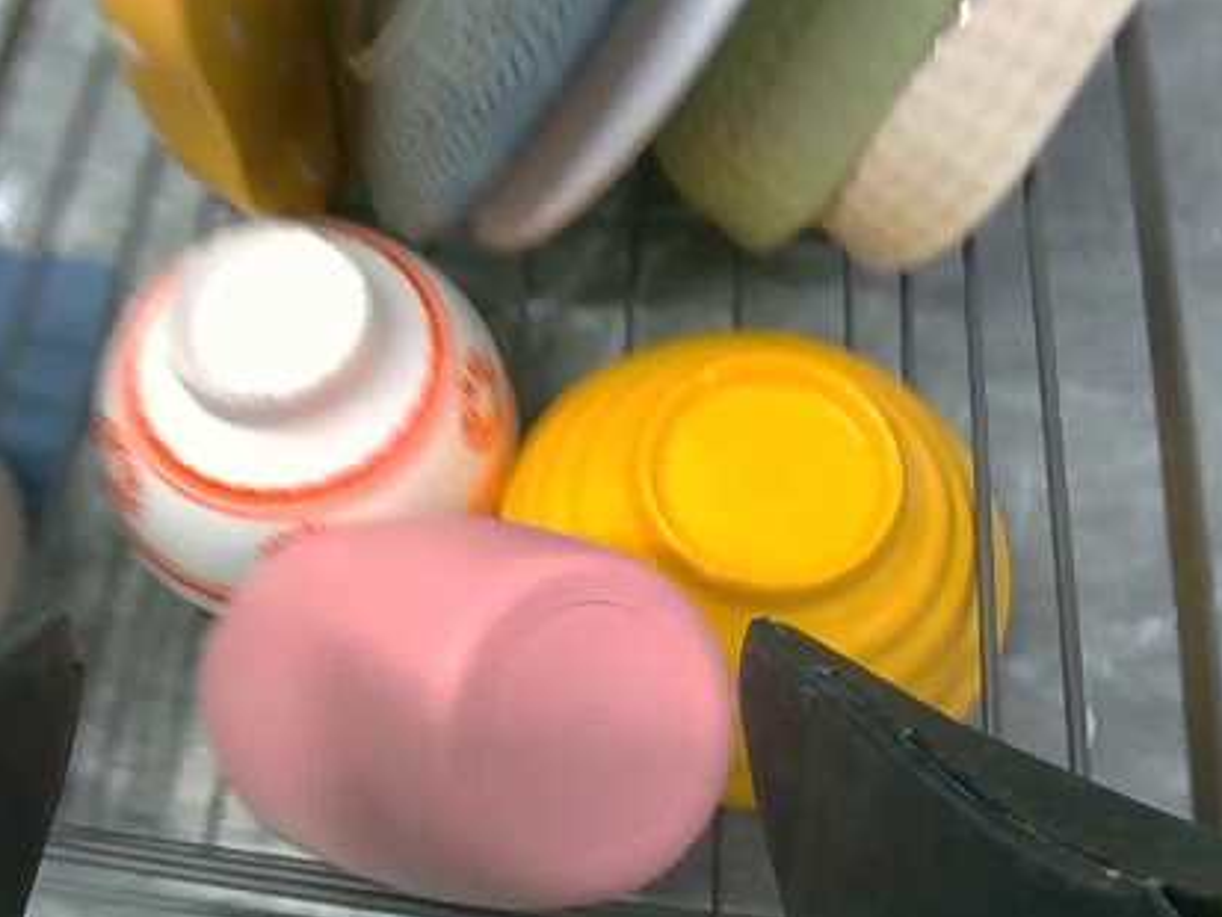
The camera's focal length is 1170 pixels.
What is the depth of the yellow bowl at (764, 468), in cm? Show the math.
Actual size ≈ 10.8 cm
Edges: (526, 446), (976, 548)
Size in pixels = √((976 − 526)² + (548 − 446)²) = 461 px
Depth = focal length × actual size / size in pixels = 1170 × 10.8 / 461 = 27.4 cm
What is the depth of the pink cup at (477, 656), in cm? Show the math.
Actual size ≈ 6.6 cm
Edges: (432, 897), (502, 525)
Size in pixels = √((502 − 432)² + (897 − 525)²) = 379 px
Depth = focal length × actual size / size in pixels = 1170 × 6.6 / 379 = 20.4 cm
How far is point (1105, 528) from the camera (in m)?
0.315
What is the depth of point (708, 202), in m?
0.307
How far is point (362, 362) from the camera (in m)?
0.263
